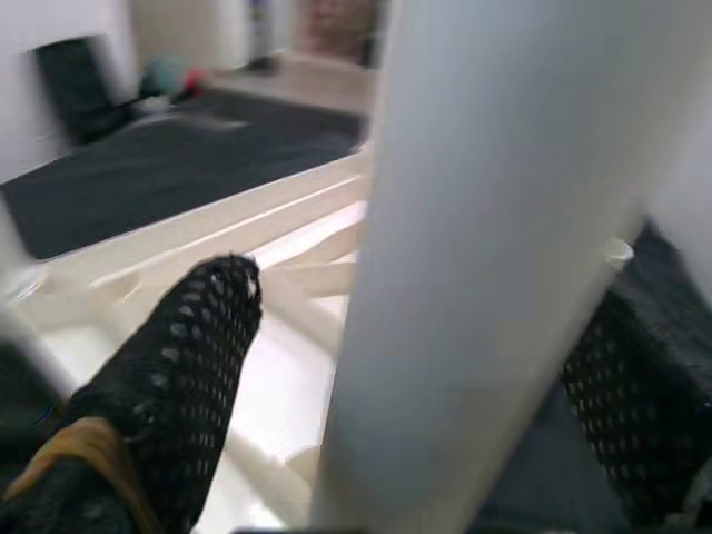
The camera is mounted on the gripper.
Please compare the surface at (168, 338) and the surface at (235, 132) and say which is nearer to the camera. Answer in a sentence. -> Checking the surface at (168, 338) against the surface at (235, 132), the one with less depth is the surface at (168, 338).
How far is the surface at (487, 229) from me, looking through this camera? Report lengths in centimeters. No need to be exact. Answer in a sentence. -> The distance from the camera to the surface at (487, 229) is 6 centimetres.
Estimate the real-world distance between the surface at (487, 229) and the surface at (682, 484). Report lengths in centimeters. No need to be exact. Answer in a sentence. -> The Euclidean distance from the surface at (487, 229) to the surface at (682, 484) measures 4 centimetres.
What's the camera depth reading for the surface at (577, 207)? Report lengths in centimeters. No need to be exact. Answer in a sentence. -> From the lens, the surface at (577, 207) is about 6 centimetres away.
What's the camera depth reading for the surface at (682, 484)? Report lengths in centimeters. No need to be exact. Answer in a sentence. -> From the viewpoint of this photo, the surface at (682, 484) is 6 centimetres away.
From this vantage point, how far off is the surface at (482, 441)? Report lengths in centimeters. No need to be exact. Answer in a sentence. -> The surface at (482, 441) is at a depth of 8 centimetres.
What distance separates the surface at (482, 324) from the camera? Report lengths in centimeters. No need to be exact. Answer in a sentence. -> In this image, the depth of the surface at (482, 324) is roughly 7 centimetres.
Taking depth into account, what's the distance between the surface at (482, 324) and the surface at (577, 207)? Report lengths in centimeters. No need to be exact. Reply in plain English. -> Straight-line distance, the surface at (482, 324) to the surface at (577, 207): 2 centimetres.
